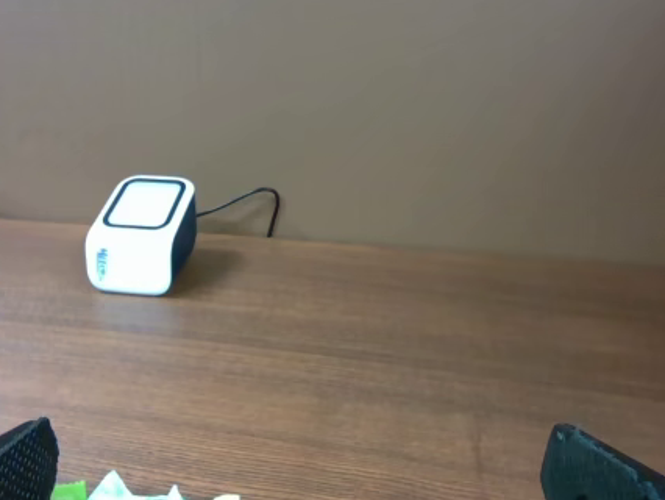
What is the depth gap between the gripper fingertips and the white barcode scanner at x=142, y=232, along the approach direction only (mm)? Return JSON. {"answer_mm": 385}
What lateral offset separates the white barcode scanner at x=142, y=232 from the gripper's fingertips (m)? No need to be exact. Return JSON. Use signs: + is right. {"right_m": -0.15}
